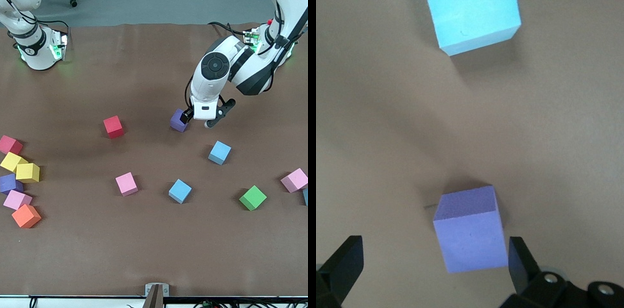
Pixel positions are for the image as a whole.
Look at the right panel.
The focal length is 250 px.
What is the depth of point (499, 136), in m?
0.261
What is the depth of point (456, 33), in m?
0.183
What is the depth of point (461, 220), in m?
0.220
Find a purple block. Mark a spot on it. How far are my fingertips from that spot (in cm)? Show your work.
Where the fingertips would meet: at (435, 250), depth ≈ 16.4 cm
Purple block: at (469, 229), depth ≈ 22.2 cm
Ahead = object depth − fingertip depth = 22.2 − 16.4 = 5.8 cm
Right of the fingertips ≈ 2.7 cm
Down from the fingertips ≈ 0.3 cm
Straight-line distance = √(ahead² + right² + down²) = √(5.8² + 2.7² + 0.3²) = 6.4 cm
